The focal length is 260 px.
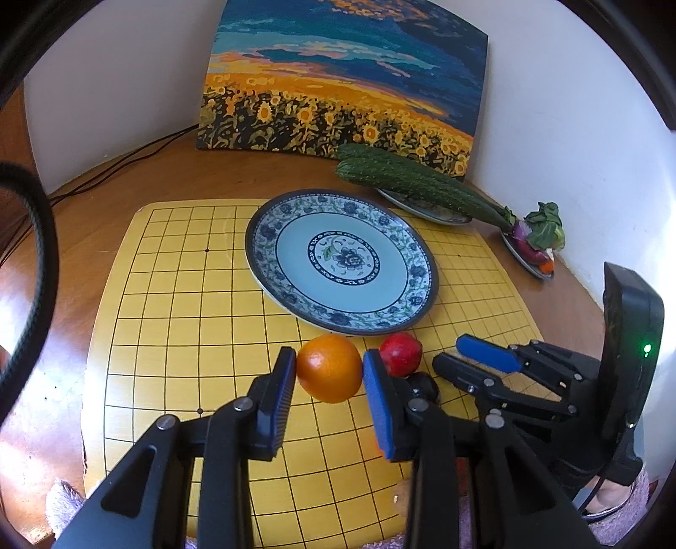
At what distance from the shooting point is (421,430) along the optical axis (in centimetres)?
6.5

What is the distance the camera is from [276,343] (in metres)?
0.171

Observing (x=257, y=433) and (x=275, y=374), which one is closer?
(x=257, y=433)

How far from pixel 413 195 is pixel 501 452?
300mm

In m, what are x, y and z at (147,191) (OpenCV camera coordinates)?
(-0.222, -0.120, 0.247)

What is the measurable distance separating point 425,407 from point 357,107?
420 millimetres

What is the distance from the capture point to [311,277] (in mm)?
208

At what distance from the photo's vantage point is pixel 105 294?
0.504 feet

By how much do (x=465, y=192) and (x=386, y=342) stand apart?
0.920ft

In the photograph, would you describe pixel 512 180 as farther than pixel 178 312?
Yes

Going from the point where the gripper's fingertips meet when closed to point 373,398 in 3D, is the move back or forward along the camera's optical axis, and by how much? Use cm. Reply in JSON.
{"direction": "back", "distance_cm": 3.6}

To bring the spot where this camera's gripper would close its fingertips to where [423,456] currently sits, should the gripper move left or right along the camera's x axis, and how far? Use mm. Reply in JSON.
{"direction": "right", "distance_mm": 26}

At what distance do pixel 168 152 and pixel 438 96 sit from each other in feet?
1.548

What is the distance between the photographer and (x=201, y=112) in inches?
11.61

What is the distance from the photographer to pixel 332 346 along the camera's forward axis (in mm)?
119

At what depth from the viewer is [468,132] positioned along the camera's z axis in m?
0.380

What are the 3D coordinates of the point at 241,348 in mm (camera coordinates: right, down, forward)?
(-57, 40, 163)

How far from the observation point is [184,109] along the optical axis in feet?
1.058

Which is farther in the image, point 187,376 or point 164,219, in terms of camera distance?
point 164,219

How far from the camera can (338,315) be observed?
187 mm

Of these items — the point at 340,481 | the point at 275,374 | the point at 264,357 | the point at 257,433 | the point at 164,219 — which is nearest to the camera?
the point at 257,433

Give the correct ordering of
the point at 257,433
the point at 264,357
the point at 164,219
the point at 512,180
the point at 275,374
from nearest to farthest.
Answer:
the point at 257,433 → the point at 275,374 → the point at 264,357 → the point at 164,219 → the point at 512,180

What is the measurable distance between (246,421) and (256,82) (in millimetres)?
421

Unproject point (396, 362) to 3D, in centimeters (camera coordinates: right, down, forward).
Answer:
(4.5, 4.8, 15.6)

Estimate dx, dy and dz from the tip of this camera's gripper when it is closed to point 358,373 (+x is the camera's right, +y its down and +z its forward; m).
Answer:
(0.016, 0.007, -0.011)

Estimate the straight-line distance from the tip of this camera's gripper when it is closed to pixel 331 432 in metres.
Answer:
0.056

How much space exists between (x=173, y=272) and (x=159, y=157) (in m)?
0.262
